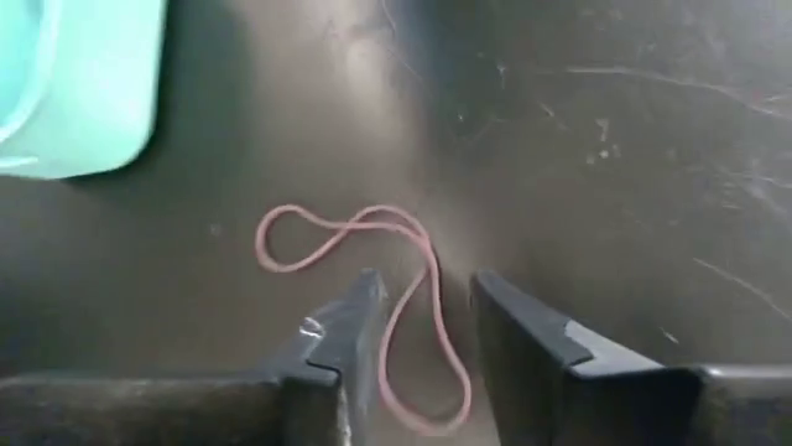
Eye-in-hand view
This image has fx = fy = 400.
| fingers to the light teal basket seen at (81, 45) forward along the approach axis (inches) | 3 |
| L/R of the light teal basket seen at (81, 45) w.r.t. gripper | left |
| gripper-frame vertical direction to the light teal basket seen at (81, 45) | up |
